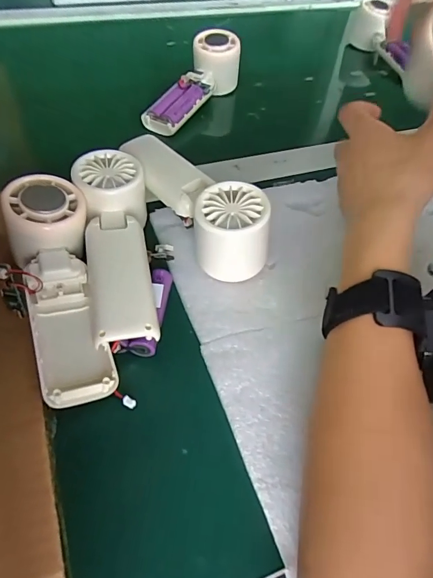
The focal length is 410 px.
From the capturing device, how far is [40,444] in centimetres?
23.8

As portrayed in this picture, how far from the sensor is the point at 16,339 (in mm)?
275

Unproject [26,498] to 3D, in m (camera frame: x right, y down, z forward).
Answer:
(-0.101, 0.111, 0.221)

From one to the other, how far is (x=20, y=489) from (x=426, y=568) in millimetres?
197

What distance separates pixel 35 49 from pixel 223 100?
11.71 inches

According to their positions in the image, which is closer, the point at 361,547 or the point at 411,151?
the point at 361,547

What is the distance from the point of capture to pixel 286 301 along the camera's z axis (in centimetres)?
31.0

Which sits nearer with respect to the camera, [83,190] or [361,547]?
[361,547]

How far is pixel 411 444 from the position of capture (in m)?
0.20

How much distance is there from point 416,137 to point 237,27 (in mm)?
597

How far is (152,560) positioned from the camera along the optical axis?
21.4 cm

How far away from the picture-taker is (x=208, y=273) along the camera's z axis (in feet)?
1.05

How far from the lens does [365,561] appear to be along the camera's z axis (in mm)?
171

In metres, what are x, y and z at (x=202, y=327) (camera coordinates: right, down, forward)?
(-0.010, 0.027, 0.294)

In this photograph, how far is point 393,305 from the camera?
0.726ft

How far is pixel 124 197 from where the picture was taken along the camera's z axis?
31.7 cm

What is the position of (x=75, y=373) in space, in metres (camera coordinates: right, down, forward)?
(-0.089, 0.054, 0.263)

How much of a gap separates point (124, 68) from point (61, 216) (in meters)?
0.43

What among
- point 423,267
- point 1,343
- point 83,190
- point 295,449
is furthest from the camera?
point 423,267

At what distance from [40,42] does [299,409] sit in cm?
63.0

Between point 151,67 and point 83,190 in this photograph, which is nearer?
point 83,190

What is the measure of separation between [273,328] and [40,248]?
173mm

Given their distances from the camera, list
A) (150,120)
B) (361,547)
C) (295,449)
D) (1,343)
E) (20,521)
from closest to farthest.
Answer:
(361,547) → (20,521) → (295,449) → (1,343) → (150,120)
